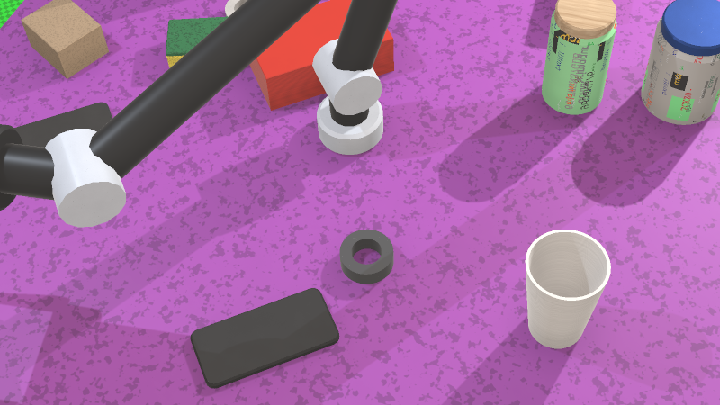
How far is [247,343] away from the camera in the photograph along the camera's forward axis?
3.711ft

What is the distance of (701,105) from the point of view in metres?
1.252

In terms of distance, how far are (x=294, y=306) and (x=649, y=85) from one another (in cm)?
47.1

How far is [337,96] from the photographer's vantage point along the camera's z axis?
1.192 metres

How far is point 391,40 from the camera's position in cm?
130.6

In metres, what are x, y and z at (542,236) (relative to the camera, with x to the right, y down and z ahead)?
(0.172, 0.032, 1.068)

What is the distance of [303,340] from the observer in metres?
1.131

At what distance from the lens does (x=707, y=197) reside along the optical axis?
1.224 m

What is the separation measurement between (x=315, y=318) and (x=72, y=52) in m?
0.463

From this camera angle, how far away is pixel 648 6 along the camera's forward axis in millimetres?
1396

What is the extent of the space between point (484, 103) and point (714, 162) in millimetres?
263

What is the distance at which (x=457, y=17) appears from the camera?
1.398m

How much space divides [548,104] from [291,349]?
423mm

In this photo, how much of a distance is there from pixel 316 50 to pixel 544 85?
264 millimetres

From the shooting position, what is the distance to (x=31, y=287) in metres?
1.190

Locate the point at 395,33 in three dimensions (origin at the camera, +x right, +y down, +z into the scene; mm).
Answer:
(44, -207, 1386)

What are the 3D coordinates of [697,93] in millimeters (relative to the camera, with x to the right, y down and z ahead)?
(367, -119, 1233)

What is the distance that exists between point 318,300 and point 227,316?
3.74 inches
